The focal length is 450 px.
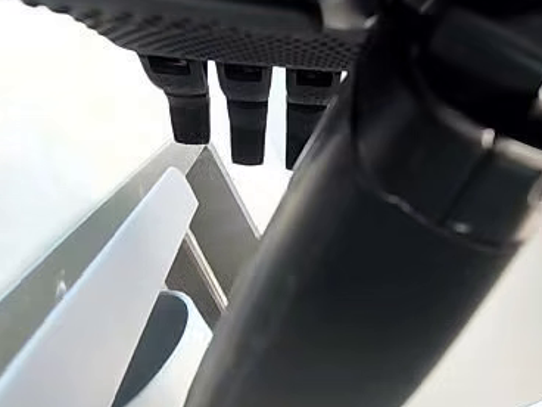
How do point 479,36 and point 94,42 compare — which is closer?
point 479,36

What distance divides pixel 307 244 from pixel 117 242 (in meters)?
0.14

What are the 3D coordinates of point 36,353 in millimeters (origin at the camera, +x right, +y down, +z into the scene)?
(-57, 36, 119)

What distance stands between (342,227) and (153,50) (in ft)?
0.18

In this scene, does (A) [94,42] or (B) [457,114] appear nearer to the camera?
(B) [457,114]

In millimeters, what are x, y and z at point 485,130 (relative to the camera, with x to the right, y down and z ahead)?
(24, -8, 48)

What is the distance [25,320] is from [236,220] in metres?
0.30

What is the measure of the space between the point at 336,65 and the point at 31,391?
0.333 feet

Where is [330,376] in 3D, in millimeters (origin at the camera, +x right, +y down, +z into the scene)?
(9, 27, 70)

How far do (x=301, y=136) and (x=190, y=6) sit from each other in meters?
0.09

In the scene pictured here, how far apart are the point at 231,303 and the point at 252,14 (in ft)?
0.16

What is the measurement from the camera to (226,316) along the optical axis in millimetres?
80

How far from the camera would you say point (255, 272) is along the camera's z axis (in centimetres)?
7.1

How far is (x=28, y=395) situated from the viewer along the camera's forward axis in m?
0.11

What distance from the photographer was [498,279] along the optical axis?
0.06 meters

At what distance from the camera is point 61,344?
128mm

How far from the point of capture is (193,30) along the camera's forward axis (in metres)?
0.07

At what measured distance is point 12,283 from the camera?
0.14 meters

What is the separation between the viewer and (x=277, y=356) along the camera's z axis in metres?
0.07

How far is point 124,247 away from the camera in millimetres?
183

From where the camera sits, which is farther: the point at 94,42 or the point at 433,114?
the point at 94,42
